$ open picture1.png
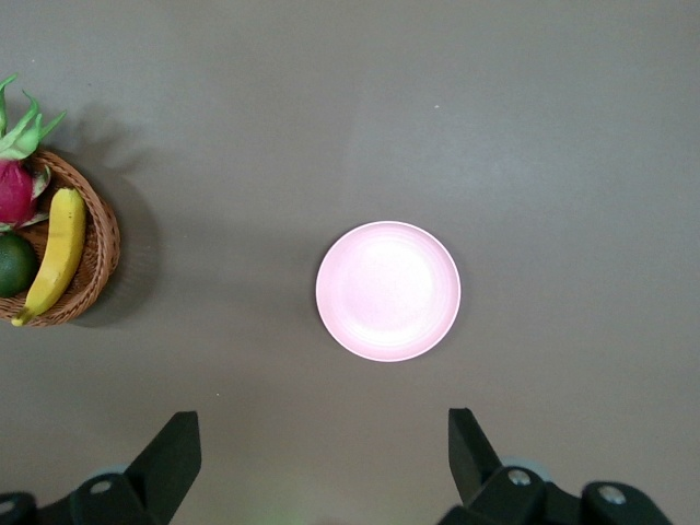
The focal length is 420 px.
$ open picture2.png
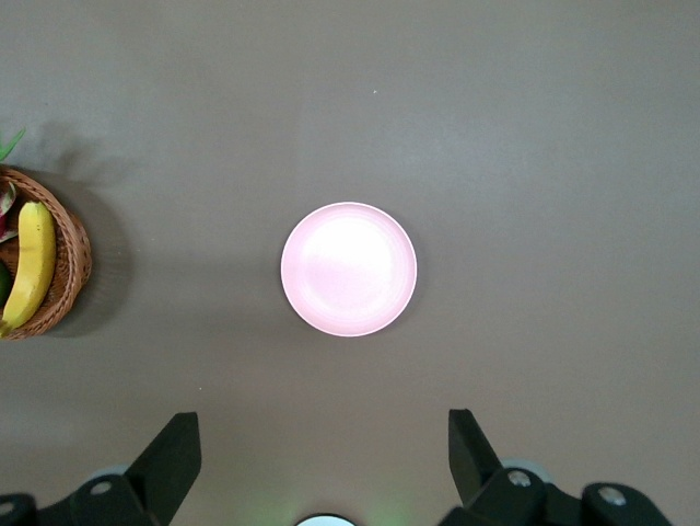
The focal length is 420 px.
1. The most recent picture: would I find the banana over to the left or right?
left
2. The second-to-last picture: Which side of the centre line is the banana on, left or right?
left
